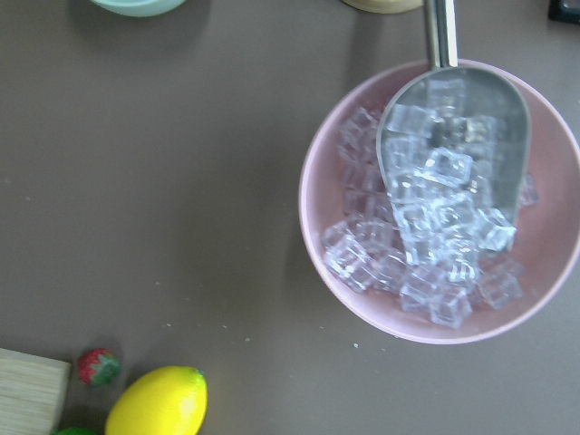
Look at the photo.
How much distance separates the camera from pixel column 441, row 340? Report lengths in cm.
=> approximately 28.6 cm
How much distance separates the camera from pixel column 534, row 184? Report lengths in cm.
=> approximately 33.0 cm
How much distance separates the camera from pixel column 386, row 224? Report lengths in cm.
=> approximately 32.6 cm
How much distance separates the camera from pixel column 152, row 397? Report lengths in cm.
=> approximately 33.4 cm
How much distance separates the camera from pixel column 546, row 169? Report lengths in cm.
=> approximately 31.7 cm
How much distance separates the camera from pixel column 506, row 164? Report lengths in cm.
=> approximately 29.6 cm
